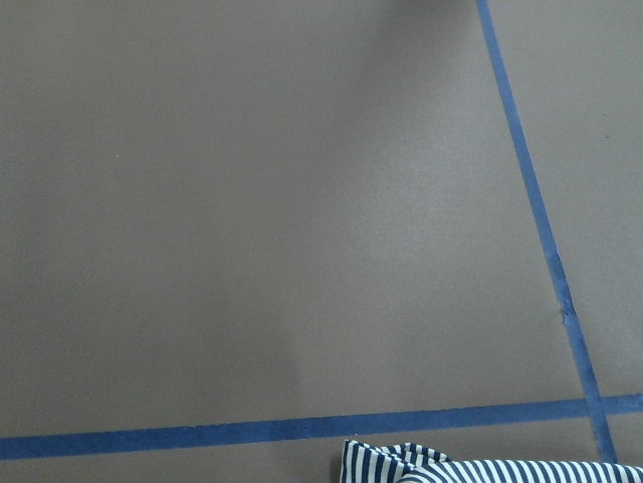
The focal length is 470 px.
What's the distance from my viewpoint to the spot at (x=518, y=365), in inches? 10.7 inches
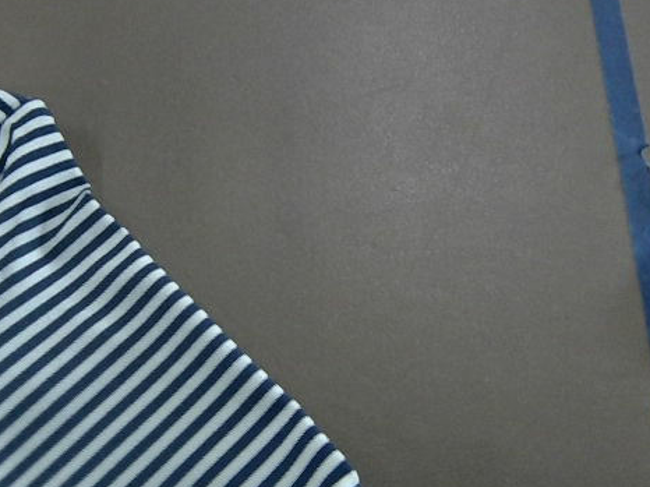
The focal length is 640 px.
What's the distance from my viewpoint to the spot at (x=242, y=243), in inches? 7.8 inches
